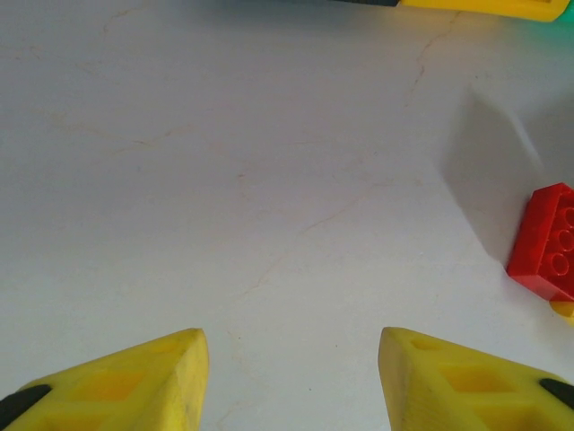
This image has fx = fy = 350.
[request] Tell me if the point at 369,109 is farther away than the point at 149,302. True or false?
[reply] true
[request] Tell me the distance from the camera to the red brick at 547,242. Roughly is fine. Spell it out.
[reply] two hundred six millimetres
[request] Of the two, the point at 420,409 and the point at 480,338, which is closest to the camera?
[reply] the point at 420,409
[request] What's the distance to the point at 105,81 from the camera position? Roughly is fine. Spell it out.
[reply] one hundred seventy-eight millimetres
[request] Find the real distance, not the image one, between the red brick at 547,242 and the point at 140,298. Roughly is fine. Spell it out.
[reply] two hundred twenty-six millimetres
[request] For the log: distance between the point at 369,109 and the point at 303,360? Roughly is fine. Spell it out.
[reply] one hundred forty-nine millimetres
